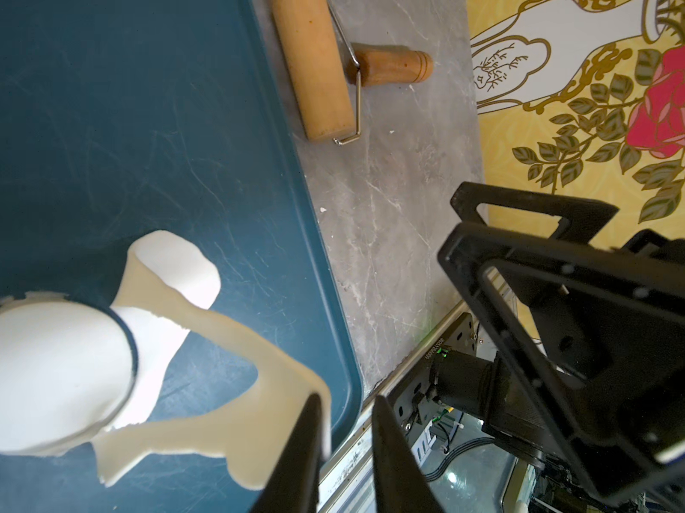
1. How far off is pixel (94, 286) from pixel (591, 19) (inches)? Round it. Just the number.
25
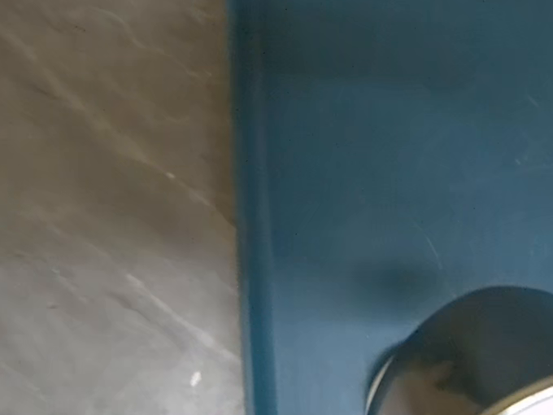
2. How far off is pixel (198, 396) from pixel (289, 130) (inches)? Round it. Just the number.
3
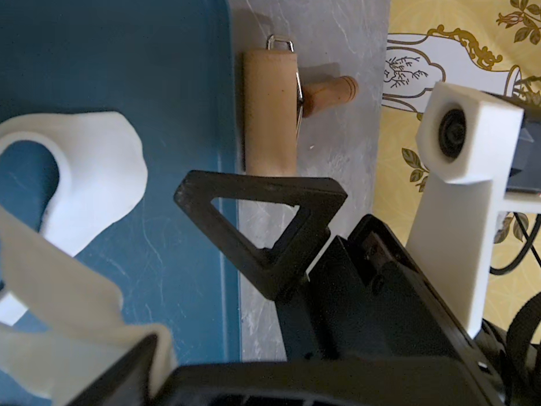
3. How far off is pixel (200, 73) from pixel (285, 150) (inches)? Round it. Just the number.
3
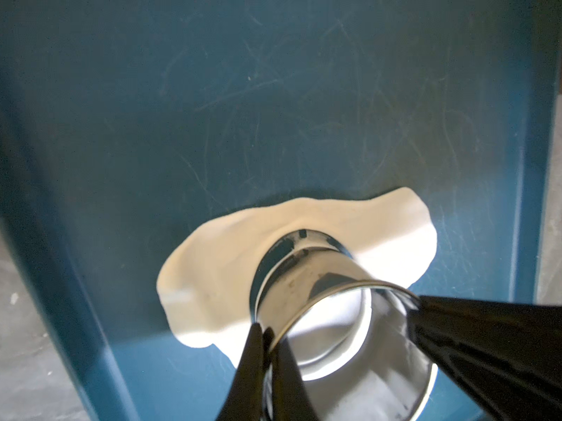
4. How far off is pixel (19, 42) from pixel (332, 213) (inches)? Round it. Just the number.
5
